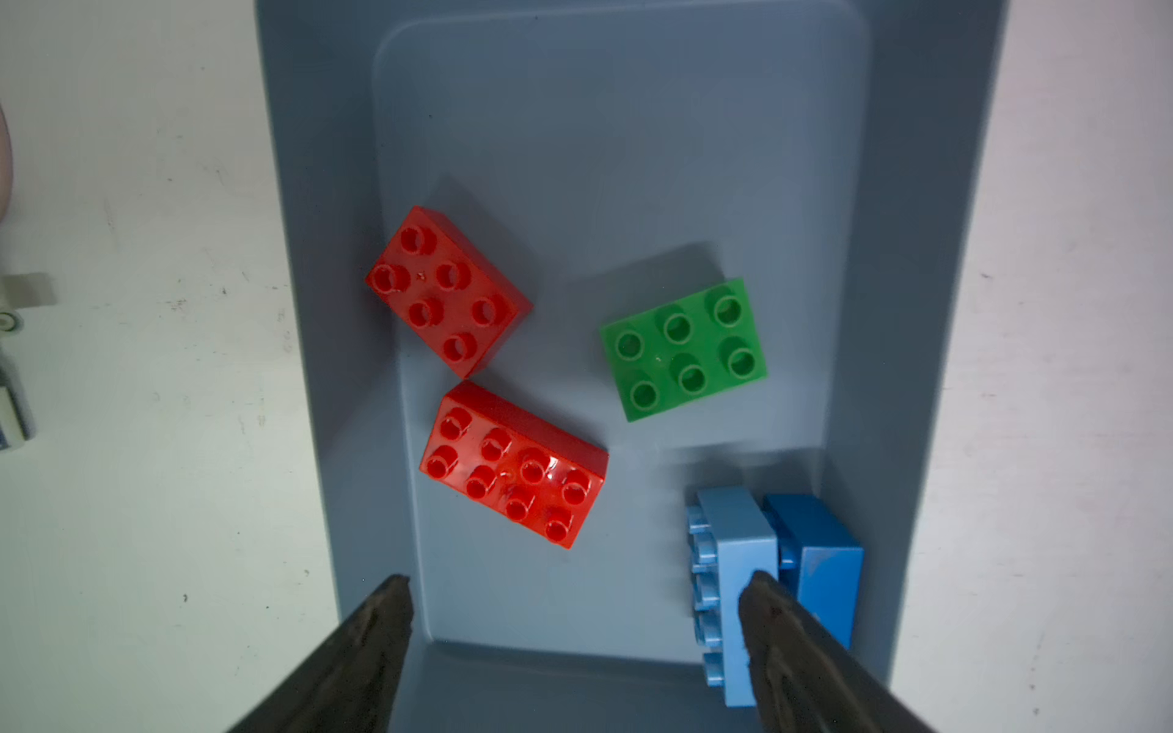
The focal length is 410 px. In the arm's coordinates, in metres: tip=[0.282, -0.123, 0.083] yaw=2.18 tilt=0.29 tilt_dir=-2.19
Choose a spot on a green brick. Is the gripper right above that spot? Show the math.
Green brick: at (686, 349)
Going straight down, the gripper lands at: (595, 483)
Offset right in the picture ≈ 0.029 m
Offset up in the picture ≈ 0.045 m
Picture right, in the arm's axes = (cos(yaw), sin(yaw)) = (cos(2.18), sin(2.18)) = (-0.572, 0.820)
Picture up, in the arm's axes = (-sin(yaw), cos(yaw)) = (-0.820, -0.572)
Move = offset right · picture right + offset up · picture up = 0.029 · (-0.572, 0.820) + 0.045 · (-0.820, -0.572) = (-0.053, -0.002) m
Target = tip + move = (0.282, -0.123) + (-0.053, -0.002) = (0.229, -0.125) m
Length of the move = √((-0.053)² + (-0.002)²) = 0.053 m
Lined up (within 0.02 m)? 0.053 ≥ 0.02, so no
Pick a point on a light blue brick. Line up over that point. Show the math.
Light blue brick: at (735, 540)
Going straight down, the gripper lands at: (595, 483)
Offset right in the picture ≈ 0.046 m
Offset up in the picture ≈ -0.011 m
Picture right, in the arm's axes = (cos(yaw), sin(yaw)) = (cos(2.18), sin(2.18)) = (-0.572, 0.820)
Picture up, in the arm's axes = (-sin(yaw), cos(yaw)) = (-0.820, -0.572)
Move = offset right · picture right + offset up · picture up = 0.046 · (-0.572, 0.820) + (-0.011) · (-0.820, -0.572) = (-0.017, 0.044) m
Target = tip + move = (0.282, -0.123) + (-0.017, 0.044) = (0.265, -0.079) m
Length of the move = √((-0.017)² + 0.044²) = 0.047 m
Lined up to begin with (within 0.02 m)? 0.047 ≥ 0.02, so no
